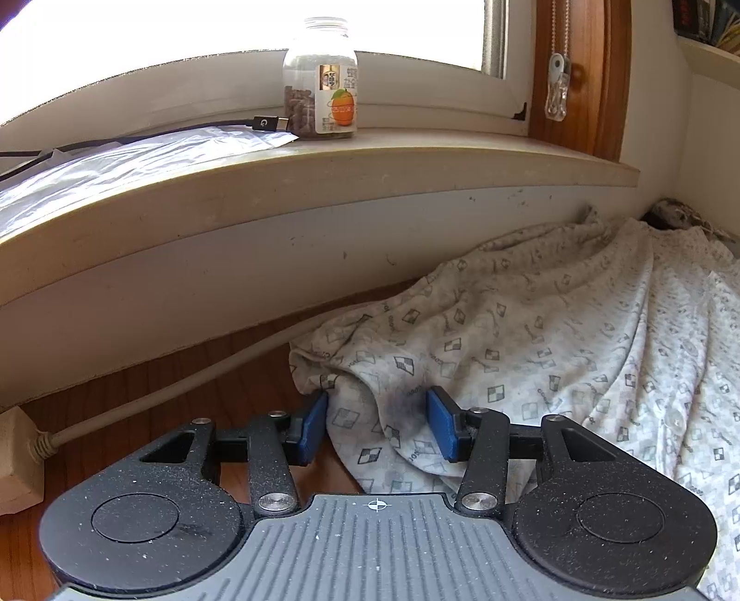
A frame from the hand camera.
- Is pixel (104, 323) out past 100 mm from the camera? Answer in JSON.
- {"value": true}
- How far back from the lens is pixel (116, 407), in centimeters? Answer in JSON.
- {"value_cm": 15.3}
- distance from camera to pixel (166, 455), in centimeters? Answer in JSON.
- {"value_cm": 7.6}
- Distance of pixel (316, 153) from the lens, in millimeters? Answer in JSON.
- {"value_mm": 151}
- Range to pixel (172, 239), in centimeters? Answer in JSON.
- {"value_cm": 13.2}
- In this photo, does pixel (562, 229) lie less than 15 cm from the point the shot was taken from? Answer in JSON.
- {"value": false}
